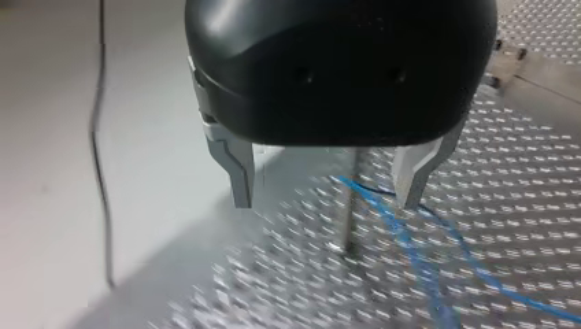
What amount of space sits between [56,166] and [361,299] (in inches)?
12.02

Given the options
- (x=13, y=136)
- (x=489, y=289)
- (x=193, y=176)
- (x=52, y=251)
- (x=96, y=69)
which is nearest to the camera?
(x=489, y=289)

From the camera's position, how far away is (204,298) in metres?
0.309

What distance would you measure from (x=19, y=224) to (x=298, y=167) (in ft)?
0.800

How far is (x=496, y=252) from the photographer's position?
332 mm

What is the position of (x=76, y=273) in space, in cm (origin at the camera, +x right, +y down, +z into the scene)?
(-16.9, 7.4, 32.3)

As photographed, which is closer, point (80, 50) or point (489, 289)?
point (489, 289)

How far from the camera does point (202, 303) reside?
306mm

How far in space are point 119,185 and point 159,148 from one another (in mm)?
54

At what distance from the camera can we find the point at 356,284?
0.316 metres

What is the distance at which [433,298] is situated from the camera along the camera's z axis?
0.308 m

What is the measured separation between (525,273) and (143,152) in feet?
1.149

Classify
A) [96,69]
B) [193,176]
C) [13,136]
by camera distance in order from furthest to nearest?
1. [96,69]
2. [13,136]
3. [193,176]

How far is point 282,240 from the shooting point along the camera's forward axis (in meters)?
0.341

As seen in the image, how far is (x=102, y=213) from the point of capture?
0.361m

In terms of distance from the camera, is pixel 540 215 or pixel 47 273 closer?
pixel 47 273

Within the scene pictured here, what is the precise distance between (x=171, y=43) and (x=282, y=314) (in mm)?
388

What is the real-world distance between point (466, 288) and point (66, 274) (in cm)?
30.4

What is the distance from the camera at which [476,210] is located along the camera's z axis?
360 mm

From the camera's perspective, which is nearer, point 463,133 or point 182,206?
point 182,206

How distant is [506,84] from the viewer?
47.6 centimetres

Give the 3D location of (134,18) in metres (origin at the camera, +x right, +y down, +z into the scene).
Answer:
(-0.220, -0.218, 0.574)

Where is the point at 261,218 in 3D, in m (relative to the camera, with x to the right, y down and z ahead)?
(-0.029, 0.035, 0.355)
